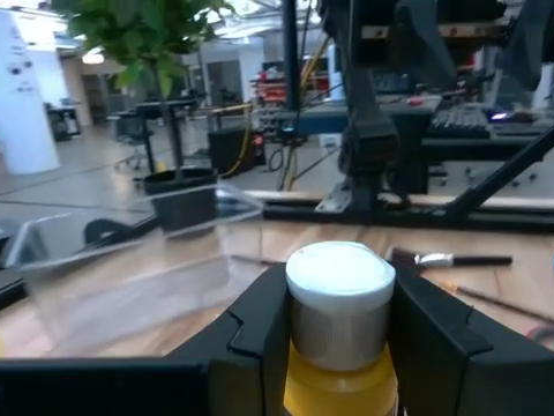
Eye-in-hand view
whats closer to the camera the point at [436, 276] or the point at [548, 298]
point at [548, 298]
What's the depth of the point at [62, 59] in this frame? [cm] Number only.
558.6
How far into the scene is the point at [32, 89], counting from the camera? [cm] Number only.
547.1
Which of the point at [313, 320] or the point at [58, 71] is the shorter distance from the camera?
point at [313, 320]
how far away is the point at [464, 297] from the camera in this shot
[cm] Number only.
37.8
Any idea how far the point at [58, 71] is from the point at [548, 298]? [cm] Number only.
668.6
